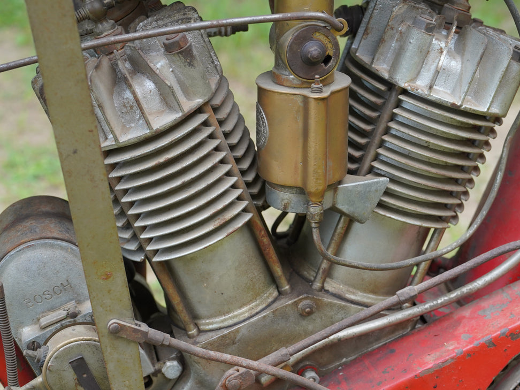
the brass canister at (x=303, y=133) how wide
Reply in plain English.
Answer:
About 8.0 cm across.
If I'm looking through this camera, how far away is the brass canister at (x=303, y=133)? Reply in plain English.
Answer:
I'd estimate 93.3 cm.
